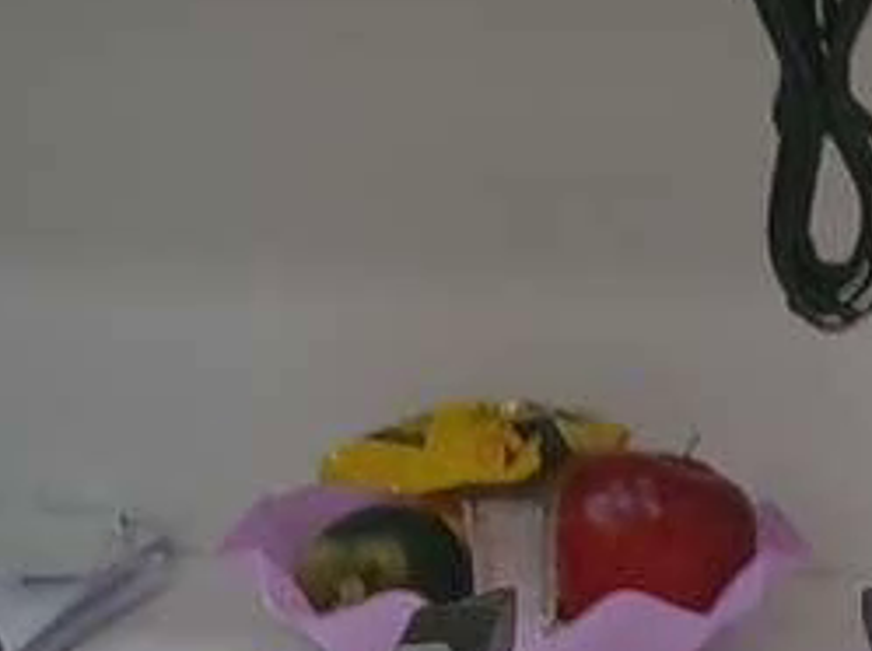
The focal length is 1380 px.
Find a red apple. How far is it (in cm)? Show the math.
Position in the image: (653, 526)
Edges: (551, 540), (757, 524)
Size in the image = sqrt((757 - 551)^2 + (540 - 524)^2) = 207 px
True size: about 7.8 cm
Depth = focal length * true size / size in the image = 1380 * 7.8 / 207 = 52.0 cm
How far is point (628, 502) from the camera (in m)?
0.511
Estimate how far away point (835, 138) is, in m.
0.381
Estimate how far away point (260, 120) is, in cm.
62.5
